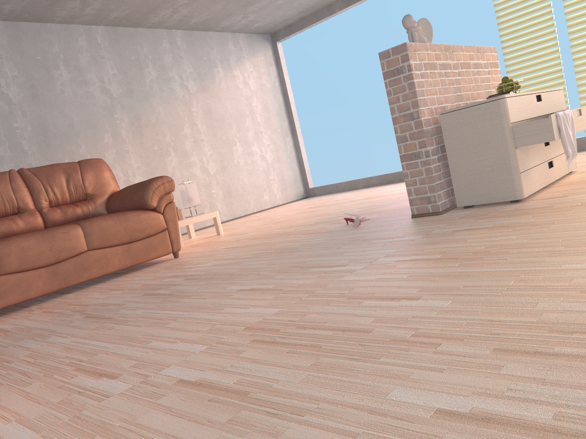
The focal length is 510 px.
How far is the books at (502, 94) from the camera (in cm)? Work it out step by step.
Endpoints: (486, 98), (514, 91)
Real size: about 18.4 cm
Apparent size = sqrt((514 - 486)^2 + (98 - 91)^2) = 29 px
Distance = focal length * real size / apparent size = 510 * 18.4 / 29 = 323.6 cm
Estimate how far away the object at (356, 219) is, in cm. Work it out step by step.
Endpoints: (344, 215), (369, 220)
Real size: about 17.8 cm
Apparent size = sqrt((369 - 344)^2 + (220 - 215)^2) = 25 px
Distance = focal length * real size / apparent size = 510 * 17.8 / 25 = 363.1 cm
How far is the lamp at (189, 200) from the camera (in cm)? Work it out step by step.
Endpoints: (188, 180), (196, 215)
Real size: about 35.7 cm
Apparent size = sqrt((196 - 188)^2 + (215 - 180)^2) = 36 px
Distance = focal length * real size / apparent size = 510 * 35.7 / 36 = 505.8 cm
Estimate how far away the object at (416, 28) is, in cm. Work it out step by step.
Endpoints: (402, 24), (431, 24)
Real size: about 19.0 cm
Apparent size = 431 - 402 = 29 px
Distance = focal length * real size / apparent size = 510 * 19.0 / 29 = 334.1 cm
